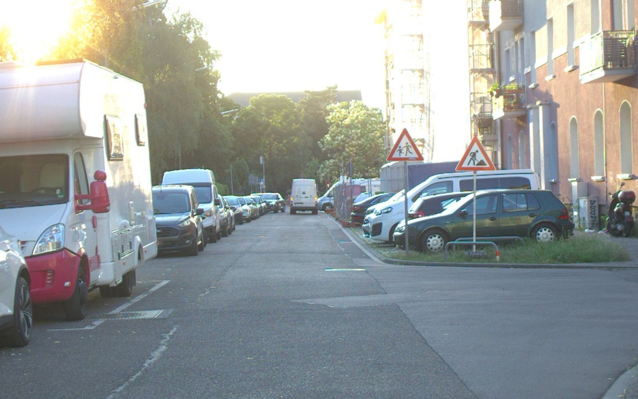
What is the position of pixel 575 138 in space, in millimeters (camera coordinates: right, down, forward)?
(8474, -2015, 46399)

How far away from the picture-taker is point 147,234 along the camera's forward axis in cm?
2051

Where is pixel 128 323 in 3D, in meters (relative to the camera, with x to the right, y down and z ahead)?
(-2.27, 1.46, 16.73)

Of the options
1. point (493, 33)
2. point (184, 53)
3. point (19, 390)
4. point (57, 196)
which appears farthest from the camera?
point (184, 53)

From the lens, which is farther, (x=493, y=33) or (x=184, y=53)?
(x=184, y=53)

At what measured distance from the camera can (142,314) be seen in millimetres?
18102

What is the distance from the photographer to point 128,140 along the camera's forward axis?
63.9 feet

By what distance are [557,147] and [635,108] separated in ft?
37.3

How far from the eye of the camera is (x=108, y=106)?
58.4 ft

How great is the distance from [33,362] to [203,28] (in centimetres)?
6777

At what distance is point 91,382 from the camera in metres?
11.6

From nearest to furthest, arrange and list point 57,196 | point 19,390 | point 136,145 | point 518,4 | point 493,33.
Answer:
point 19,390
point 57,196
point 136,145
point 518,4
point 493,33

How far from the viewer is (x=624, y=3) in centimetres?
3812

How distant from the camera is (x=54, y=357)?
1349 centimetres

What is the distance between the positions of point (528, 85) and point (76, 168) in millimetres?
40154

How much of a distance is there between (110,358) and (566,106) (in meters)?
36.4

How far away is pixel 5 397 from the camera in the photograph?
10.9 meters

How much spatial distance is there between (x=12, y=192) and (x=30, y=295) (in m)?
4.41

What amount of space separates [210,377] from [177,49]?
67.4 meters

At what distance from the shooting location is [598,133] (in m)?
42.6

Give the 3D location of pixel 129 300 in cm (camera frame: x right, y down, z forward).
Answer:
(-280, 148, 2084)

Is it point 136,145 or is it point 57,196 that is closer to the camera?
point 57,196

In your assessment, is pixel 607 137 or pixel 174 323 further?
pixel 607 137
